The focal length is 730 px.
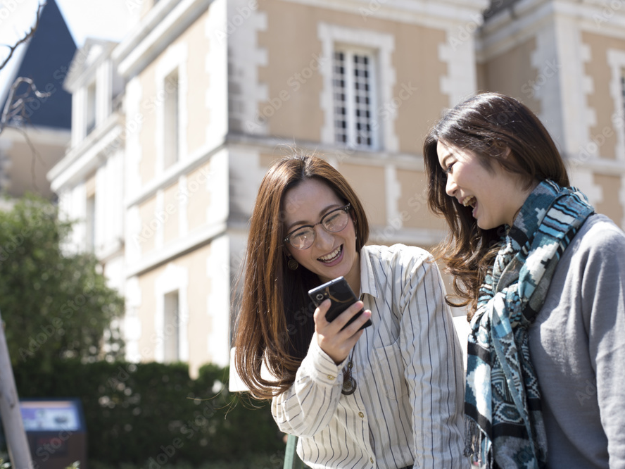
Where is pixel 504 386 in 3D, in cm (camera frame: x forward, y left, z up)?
(208, -55, -44)

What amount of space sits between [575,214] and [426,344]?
657 mm

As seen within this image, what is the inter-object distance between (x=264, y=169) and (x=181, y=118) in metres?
2.49

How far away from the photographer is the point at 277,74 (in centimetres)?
1143

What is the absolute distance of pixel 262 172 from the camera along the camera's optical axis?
432 inches

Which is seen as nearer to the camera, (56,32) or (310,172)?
(310,172)

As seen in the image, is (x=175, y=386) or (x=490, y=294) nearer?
(x=490, y=294)

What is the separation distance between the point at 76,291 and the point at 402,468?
1102 cm

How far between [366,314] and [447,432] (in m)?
0.45

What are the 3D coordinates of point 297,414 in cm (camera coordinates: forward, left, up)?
(252, 5, -62)

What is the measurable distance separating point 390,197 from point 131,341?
5881 mm

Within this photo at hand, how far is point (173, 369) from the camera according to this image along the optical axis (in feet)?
34.8

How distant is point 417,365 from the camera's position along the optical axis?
2386mm

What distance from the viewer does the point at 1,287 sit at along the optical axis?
11.7 meters

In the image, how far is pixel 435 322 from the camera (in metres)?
2.44

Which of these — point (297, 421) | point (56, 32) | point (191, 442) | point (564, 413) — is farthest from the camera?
point (56, 32)

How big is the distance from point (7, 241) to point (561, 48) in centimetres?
1015

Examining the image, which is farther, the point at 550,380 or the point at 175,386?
the point at 175,386

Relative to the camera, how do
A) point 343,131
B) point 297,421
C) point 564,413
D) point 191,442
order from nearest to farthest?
1. point 564,413
2. point 297,421
3. point 191,442
4. point 343,131

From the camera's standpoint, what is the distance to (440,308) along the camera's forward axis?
246cm

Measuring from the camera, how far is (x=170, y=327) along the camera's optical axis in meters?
12.8

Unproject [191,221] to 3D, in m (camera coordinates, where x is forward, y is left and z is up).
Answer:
(11.85, 1.95, 0.21)

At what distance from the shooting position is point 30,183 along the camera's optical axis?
24099 mm
